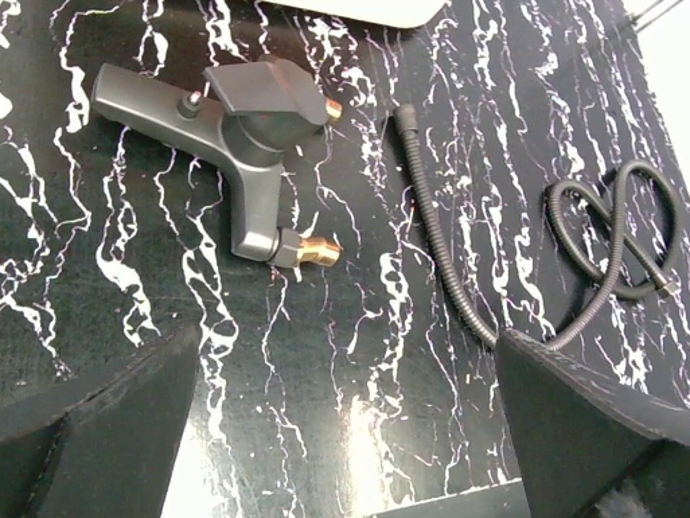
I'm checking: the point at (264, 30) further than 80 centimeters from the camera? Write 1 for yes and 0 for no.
0
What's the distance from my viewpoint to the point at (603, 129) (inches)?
27.9 inches.
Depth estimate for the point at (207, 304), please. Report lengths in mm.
364 millimeters.
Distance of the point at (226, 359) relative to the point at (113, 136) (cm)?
17.5 centimeters.
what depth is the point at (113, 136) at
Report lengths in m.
0.369 meters.
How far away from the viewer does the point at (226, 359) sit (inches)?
14.1 inches.
